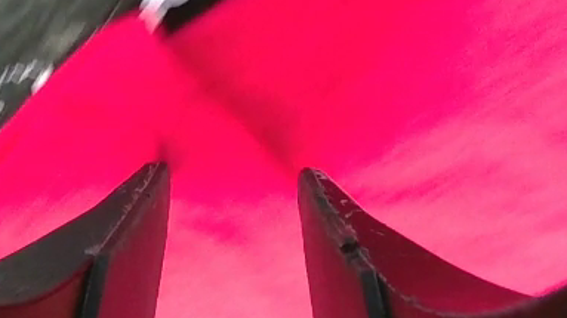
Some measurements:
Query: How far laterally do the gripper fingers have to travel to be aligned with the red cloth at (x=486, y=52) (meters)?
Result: 0.065 m to the right
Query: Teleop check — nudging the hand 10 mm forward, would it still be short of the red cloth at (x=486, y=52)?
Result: yep
